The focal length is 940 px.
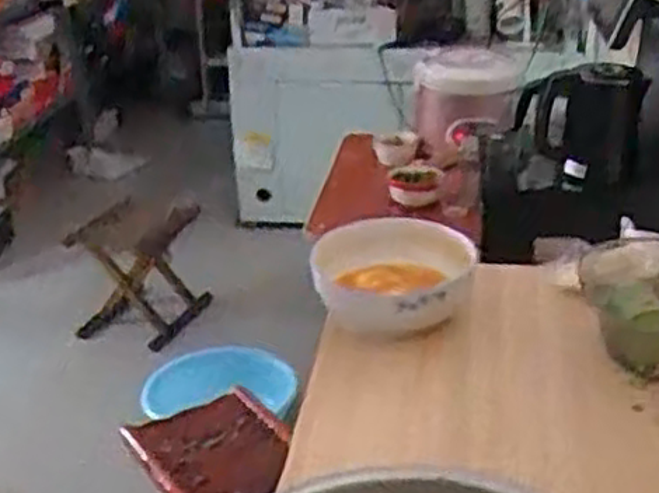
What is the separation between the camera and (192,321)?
2.553 metres

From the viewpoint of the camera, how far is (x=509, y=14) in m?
2.622

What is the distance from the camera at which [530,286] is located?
107.1 cm

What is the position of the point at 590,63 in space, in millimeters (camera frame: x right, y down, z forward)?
(404, -283, 1430)

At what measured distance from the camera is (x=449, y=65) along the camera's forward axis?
2172 millimetres

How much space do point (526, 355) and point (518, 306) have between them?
0.288 ft

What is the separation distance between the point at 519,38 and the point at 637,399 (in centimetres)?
196.3

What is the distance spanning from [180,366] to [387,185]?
646 mm

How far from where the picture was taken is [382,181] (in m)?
2.169

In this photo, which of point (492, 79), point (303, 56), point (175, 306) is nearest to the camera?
point (492, 79)

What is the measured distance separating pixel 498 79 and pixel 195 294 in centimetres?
103.1

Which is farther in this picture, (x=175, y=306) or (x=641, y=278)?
(x=175, y=306)

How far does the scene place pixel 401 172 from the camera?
2044mm

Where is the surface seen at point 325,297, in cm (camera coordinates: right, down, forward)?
(-0.3, 5.5, 100.8)

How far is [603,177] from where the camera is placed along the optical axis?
1550 mm

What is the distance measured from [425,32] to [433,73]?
478 millimetres

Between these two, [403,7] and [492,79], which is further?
[403,7]

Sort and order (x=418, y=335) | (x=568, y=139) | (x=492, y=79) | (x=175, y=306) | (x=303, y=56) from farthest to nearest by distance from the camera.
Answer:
(x=303, y=56), (x=175, y=306), (x=492, y=79), (x=568, y=139), (x=418, y=335)

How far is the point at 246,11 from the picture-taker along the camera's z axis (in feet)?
9.296

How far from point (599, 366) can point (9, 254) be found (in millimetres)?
2136

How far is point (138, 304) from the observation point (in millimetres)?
2466

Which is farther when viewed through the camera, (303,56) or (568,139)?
(303,56)

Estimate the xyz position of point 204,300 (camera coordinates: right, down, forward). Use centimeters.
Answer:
(-34.1, 14.8, 257.5)
